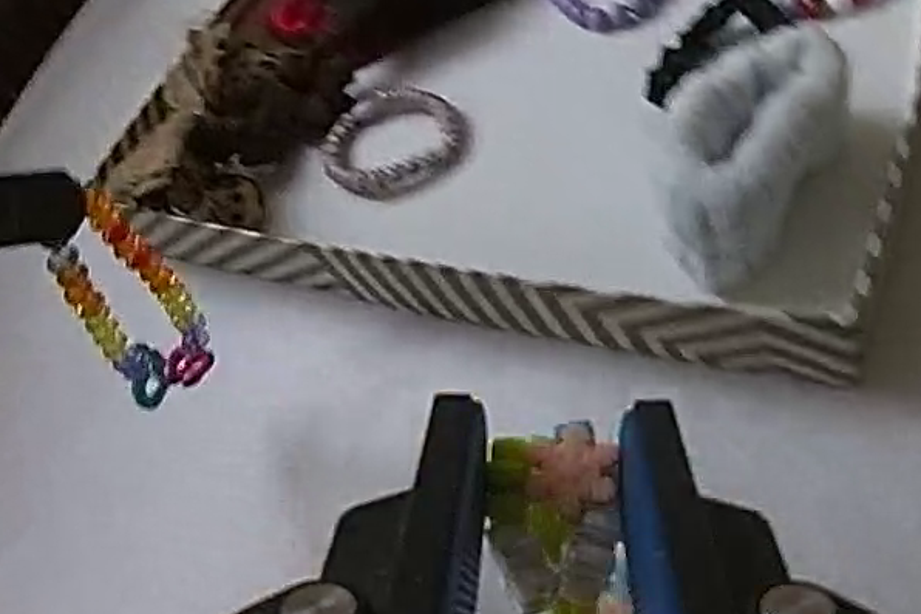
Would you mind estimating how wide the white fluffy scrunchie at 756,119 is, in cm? The white fluffy scrunchie at 756,119: about 4.7 cm.
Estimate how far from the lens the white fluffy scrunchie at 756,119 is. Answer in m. It's 0.276 m away.
